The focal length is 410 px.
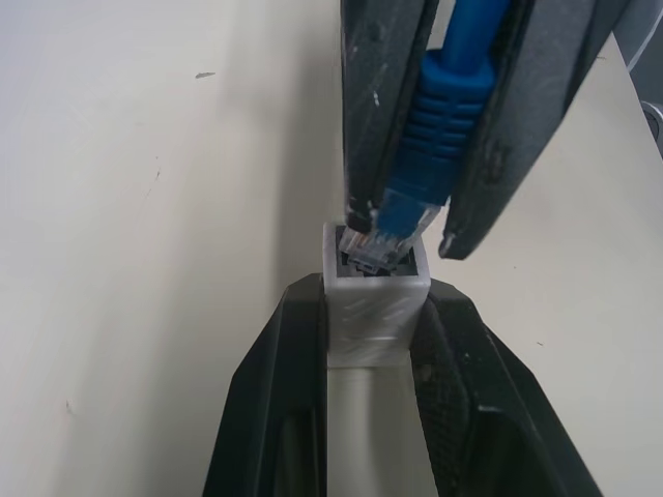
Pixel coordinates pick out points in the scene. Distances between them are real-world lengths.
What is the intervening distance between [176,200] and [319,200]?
47mm

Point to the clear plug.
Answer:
[375, 241]

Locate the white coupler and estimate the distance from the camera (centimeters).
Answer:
(375, 300), 8.1 centimeters

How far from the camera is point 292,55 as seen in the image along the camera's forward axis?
0.175 meters

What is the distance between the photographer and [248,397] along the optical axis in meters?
0.063

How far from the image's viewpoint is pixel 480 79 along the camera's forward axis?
0.174 feet

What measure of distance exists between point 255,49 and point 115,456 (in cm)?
16.0

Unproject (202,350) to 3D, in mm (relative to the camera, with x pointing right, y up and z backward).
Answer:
(-35, -27, -109)

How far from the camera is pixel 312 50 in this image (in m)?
0.177

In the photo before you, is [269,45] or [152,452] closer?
[152,452]

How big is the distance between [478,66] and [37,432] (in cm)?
12.3

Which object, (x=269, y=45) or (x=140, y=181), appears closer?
(x=140, y=181)

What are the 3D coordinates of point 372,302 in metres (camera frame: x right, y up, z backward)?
(0.008, -0.011, -0.082)

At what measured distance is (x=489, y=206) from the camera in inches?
2.27

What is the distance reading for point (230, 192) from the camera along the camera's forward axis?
0.136 metres

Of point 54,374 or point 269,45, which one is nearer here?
point 54,374

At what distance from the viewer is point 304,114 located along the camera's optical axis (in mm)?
157

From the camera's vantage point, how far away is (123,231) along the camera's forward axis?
0.127 meters

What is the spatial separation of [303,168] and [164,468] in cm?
9.8
